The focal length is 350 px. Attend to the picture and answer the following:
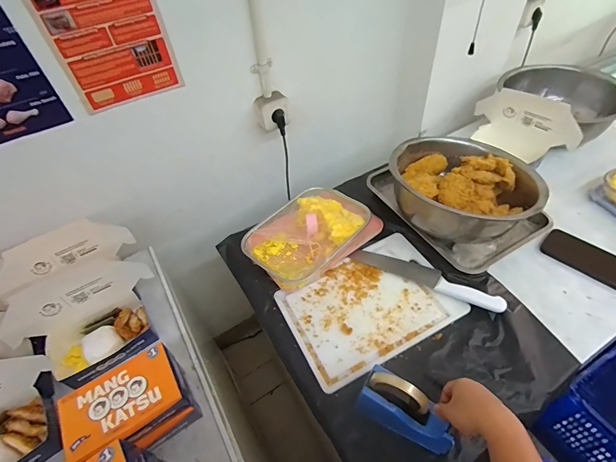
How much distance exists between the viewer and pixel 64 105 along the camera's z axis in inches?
27.15

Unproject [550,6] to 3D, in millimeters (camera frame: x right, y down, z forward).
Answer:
(908, -842, 1312)

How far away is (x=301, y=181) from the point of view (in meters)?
1.261

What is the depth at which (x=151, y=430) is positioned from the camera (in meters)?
0.560

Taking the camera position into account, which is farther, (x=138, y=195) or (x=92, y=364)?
(x=138, y=195)

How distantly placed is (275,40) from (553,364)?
2.967 feet

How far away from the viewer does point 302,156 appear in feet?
3.891

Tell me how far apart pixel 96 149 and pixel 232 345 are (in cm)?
109.0

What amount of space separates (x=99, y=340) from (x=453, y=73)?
1.129 meters

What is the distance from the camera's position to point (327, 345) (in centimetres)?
69.4

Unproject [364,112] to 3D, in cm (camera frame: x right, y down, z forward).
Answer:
(19.2, -40.5, 119.3)

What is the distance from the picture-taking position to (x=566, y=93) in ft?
3.546

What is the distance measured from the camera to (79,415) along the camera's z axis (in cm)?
53.5

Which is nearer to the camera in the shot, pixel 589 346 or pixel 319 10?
pixel 589 346

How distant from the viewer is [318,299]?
0.765 meters

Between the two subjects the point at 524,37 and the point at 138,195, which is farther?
the point at 524,37

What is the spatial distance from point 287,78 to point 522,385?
0.867 m

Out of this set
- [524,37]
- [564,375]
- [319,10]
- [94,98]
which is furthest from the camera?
[524,37]

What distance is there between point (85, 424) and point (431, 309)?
64.2 cm

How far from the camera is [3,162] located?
71.0 cm

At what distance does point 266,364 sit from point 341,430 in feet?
3.202

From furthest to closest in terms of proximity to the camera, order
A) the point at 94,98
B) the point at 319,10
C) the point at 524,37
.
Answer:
the point at 524,37, the point at 319,10, the point at 94,98

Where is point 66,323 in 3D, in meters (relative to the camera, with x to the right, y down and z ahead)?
(-0.498, 0.191, 0.712)
